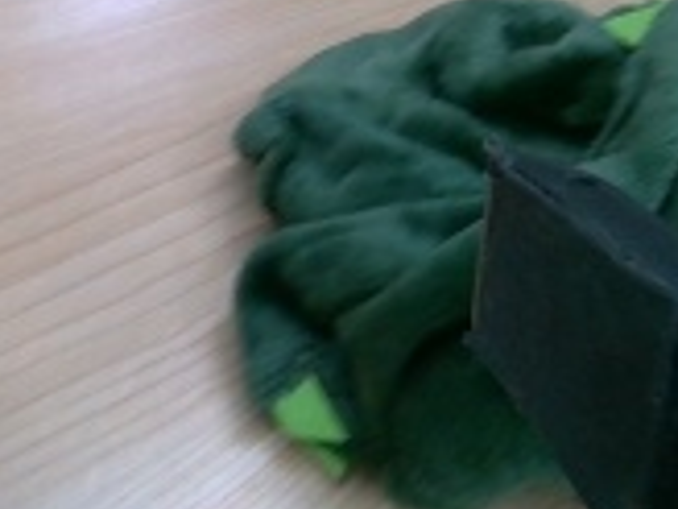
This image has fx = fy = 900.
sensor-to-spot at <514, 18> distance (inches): 10.4
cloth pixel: <551, 84>
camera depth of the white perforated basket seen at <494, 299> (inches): White perforated basket not found
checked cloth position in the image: No checked cloth in this image
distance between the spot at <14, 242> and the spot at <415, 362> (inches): 4.4
